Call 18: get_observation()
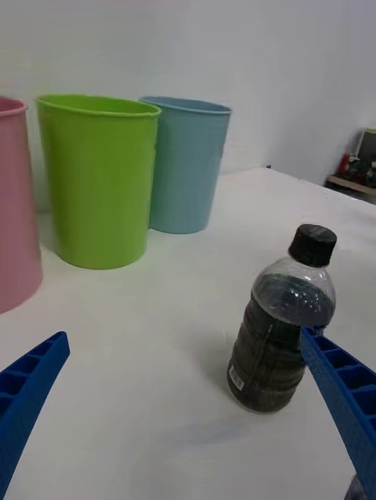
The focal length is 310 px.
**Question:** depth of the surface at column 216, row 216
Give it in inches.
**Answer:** Looks like 26.9 inches.

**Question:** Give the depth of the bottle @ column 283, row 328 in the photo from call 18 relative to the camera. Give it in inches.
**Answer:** The bottle @ column 283, row 328 in the photo from call 18 sits about 9.5 inches away.

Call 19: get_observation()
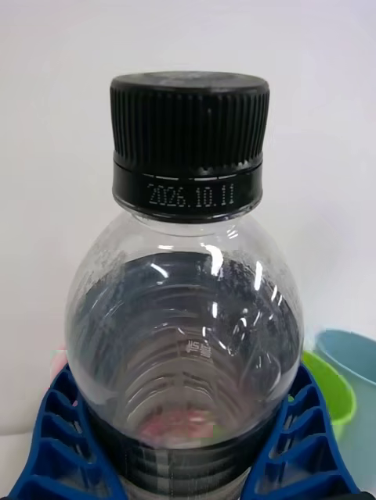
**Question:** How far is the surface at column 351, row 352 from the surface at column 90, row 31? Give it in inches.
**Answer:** Just about 24.6 inches.

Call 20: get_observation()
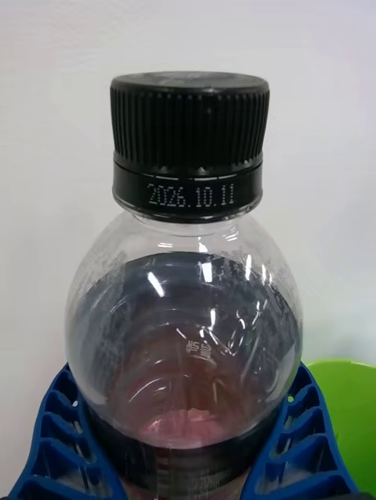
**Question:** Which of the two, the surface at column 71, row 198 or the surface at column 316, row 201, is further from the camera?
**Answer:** Looks like the surface at column 316, row 201.

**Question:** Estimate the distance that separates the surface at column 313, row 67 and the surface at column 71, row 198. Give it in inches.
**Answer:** Roughly 10.6 inches.

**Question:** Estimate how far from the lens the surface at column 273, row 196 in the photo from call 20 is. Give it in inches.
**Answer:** Estimated at 13.0 inches.

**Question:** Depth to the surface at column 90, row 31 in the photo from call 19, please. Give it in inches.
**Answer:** Maybe 14.5 inches.

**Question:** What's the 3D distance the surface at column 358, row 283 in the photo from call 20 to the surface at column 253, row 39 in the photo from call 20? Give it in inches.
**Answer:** Just about 12.9 inches.

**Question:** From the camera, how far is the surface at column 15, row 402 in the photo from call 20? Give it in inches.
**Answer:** 12.6 inches from the camera.

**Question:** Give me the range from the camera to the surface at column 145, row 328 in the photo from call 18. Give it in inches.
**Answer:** Looks like 14.6 inches.

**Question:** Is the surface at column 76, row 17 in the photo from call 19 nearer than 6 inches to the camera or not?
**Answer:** No

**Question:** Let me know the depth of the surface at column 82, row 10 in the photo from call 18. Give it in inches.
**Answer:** Estimated at 19.2 inches.

